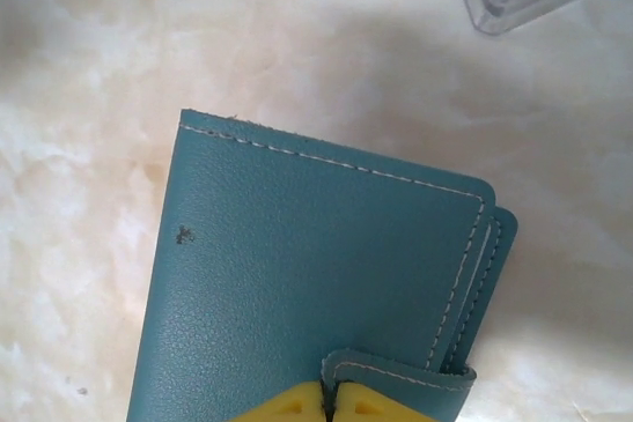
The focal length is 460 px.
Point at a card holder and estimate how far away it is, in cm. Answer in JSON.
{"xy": [314, 260], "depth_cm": 9.0}
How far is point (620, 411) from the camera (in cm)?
11.5
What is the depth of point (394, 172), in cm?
8.7
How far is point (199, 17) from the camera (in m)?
0.15
